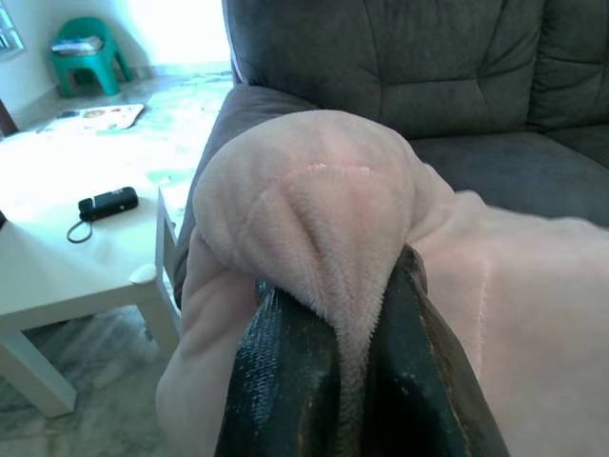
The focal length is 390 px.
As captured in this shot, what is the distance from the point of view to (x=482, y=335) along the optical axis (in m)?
0.10

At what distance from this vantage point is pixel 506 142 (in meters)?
0.82

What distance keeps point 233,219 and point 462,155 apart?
782 mm

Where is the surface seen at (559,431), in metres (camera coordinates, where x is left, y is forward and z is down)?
(-0.056, 0.085, 0.046)

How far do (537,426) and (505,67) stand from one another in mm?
934

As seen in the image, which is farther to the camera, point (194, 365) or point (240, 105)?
point (240, 105)

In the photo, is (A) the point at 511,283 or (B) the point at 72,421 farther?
(B) the point at 72,421

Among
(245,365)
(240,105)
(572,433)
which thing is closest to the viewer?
(245,365)

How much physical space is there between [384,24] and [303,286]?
0.84 m

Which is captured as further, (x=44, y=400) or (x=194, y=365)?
(x=44, y=400)

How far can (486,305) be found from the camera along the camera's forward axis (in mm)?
103

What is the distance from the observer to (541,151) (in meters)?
0.78

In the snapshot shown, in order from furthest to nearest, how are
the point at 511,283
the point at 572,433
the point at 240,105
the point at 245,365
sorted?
the point at 240,105, the point at 511,283, the point at 572,433, the point at 245,365

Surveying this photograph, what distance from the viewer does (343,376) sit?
0.196 feet

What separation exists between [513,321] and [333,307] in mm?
65

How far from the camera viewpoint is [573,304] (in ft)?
0.33

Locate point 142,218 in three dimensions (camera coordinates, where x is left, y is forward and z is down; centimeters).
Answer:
(35.3, 81.7, -1.3)

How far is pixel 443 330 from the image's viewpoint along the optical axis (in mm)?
61

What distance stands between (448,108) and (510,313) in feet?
2.71

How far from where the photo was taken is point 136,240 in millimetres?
756

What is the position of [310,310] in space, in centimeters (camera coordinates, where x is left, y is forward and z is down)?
(0.0, 6.2, 1.4)

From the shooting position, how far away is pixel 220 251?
7.9 cm

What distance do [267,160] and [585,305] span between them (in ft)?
0.29
